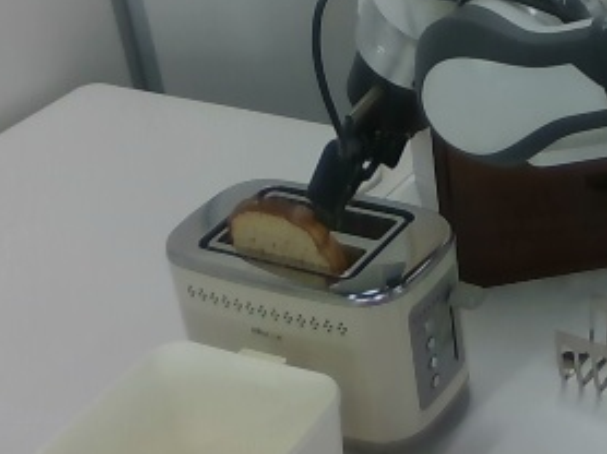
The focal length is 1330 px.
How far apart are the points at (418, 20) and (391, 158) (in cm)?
23.8
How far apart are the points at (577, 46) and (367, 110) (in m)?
0.263
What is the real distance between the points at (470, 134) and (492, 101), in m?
0.029
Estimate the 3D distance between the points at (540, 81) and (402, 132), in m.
0.234
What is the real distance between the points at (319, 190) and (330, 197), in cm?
1.0
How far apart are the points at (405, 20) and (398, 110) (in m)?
0.087
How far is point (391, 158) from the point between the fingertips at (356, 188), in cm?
4.4
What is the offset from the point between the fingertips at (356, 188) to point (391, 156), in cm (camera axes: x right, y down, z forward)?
2.8, -2.8, 1.9
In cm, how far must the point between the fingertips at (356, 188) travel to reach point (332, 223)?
5.1
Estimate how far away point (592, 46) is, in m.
0.748
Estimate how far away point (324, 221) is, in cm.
105.1
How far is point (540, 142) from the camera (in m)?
0.803
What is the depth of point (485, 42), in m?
0.780
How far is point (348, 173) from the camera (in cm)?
98.2
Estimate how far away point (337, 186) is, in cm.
99.4
